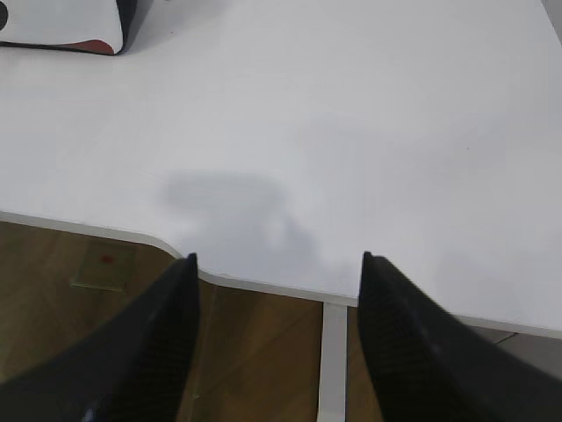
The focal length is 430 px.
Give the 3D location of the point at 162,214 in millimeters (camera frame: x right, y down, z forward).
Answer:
(-101, 17, 361)

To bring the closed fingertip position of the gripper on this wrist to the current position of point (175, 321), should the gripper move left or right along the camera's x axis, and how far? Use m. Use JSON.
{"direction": "left", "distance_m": 0.022}

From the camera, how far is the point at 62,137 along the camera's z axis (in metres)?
0.384

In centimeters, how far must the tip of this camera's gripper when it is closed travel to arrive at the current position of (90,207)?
28.1

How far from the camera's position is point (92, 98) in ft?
1.353

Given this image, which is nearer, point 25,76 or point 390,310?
point 390,310

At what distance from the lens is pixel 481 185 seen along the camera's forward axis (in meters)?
0.442

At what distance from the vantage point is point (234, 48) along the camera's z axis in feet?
1.593

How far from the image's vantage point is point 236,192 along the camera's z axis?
1.263 ft

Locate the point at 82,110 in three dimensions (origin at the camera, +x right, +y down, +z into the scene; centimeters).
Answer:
(-18.7, -7.9, 40.3)

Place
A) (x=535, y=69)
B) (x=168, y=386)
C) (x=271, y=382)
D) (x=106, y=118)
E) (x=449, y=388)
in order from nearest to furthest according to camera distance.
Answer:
(x=449, y=388)
(x=168, y=386)
(x=106, y=118)
(x=535, y=69)
(x=271, y=382)

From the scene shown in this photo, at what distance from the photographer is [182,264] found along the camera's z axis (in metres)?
0.110

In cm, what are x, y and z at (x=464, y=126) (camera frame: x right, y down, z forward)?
(20.3, -7.7, 48.5)

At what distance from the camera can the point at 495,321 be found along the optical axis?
1.189 feet

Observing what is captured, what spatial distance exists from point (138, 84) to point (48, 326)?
0.887 meters

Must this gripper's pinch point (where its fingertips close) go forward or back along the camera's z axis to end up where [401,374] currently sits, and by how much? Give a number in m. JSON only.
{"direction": "back", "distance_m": 0.033}

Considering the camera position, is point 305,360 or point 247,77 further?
point 305,360

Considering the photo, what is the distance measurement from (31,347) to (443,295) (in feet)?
3.409

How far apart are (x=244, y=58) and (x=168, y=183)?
184 millimetres

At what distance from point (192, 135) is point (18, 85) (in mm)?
167

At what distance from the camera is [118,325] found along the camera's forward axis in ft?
0.272

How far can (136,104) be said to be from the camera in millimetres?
418

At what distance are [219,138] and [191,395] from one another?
85.2cm

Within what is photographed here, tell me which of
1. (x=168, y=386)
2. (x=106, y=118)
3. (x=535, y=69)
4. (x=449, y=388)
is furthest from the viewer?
(x=535, y=69)

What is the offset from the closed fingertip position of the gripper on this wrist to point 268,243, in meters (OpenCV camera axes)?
(-0.011, 0.016, 0.243)

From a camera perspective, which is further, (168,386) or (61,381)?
(168,386)

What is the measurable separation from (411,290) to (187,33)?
0.458 m
